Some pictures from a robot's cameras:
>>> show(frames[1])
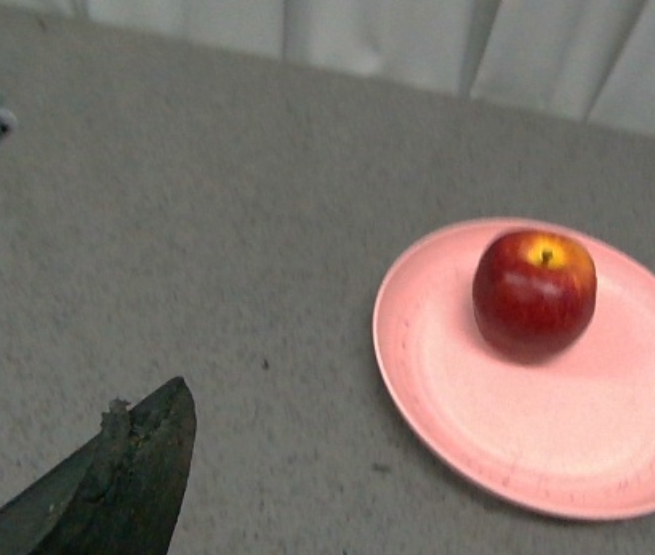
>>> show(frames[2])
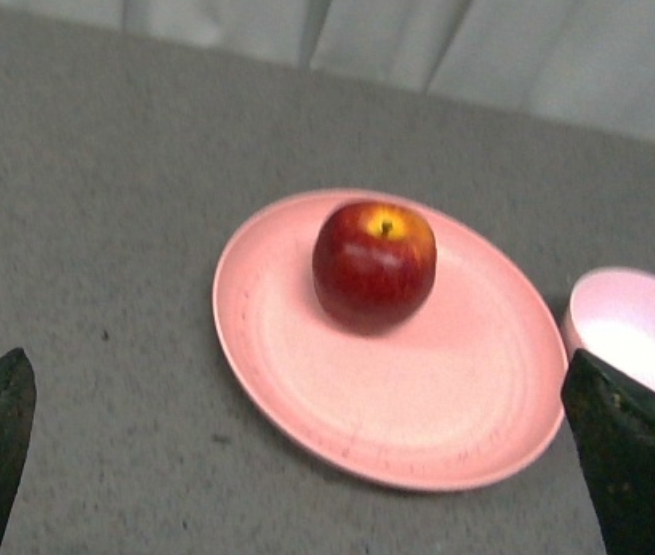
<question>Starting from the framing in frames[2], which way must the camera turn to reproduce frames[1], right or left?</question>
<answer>Left.</answer>
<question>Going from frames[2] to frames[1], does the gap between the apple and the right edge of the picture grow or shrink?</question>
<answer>Shrink.</answer>
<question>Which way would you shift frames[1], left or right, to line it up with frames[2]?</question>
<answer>Left.</answer>
